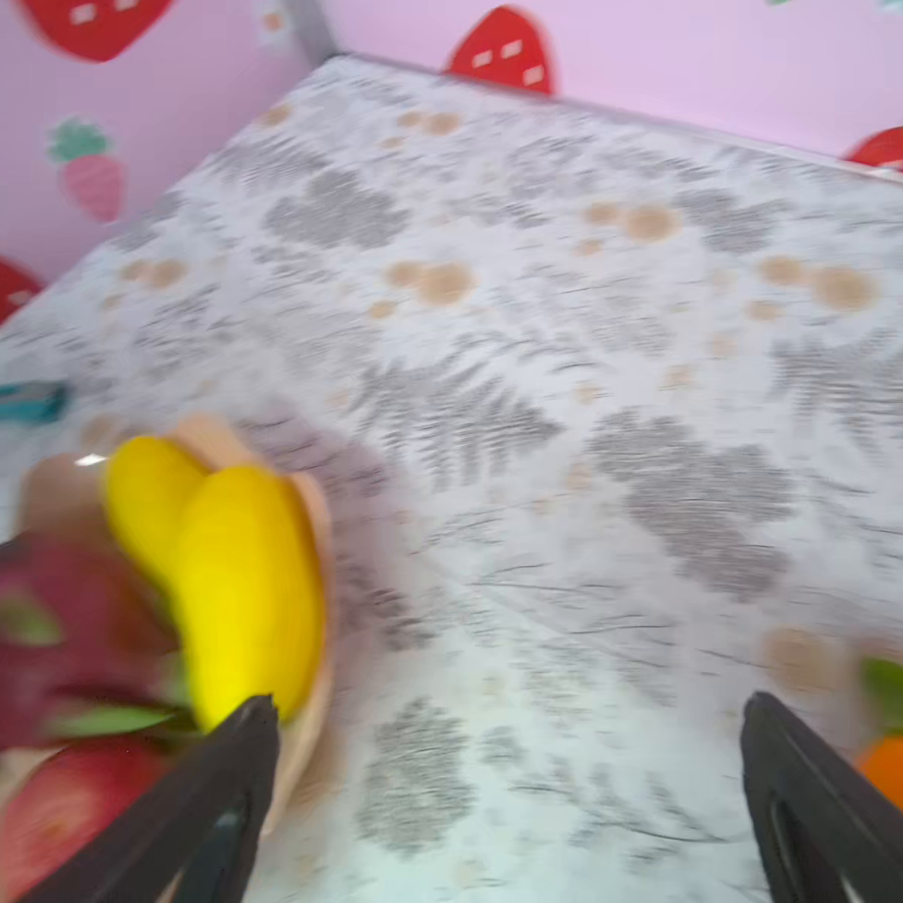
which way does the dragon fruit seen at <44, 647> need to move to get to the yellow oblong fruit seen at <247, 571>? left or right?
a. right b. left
a
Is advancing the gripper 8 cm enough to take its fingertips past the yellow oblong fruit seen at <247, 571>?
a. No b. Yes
a
